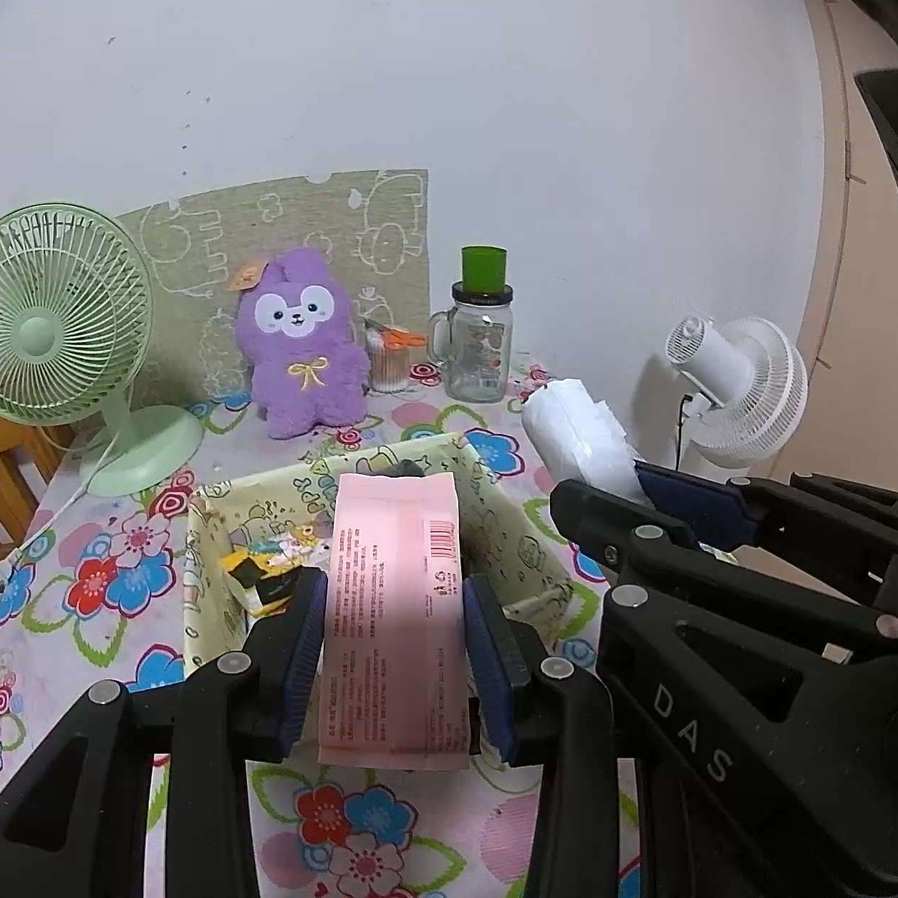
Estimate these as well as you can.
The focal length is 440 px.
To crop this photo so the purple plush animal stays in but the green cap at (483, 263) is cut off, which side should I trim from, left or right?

right

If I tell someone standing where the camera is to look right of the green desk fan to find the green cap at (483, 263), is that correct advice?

yes

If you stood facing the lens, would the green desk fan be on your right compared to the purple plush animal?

yes

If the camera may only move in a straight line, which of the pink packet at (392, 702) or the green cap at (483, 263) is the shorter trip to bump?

the pink packet

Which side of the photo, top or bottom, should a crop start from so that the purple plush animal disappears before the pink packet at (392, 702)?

top

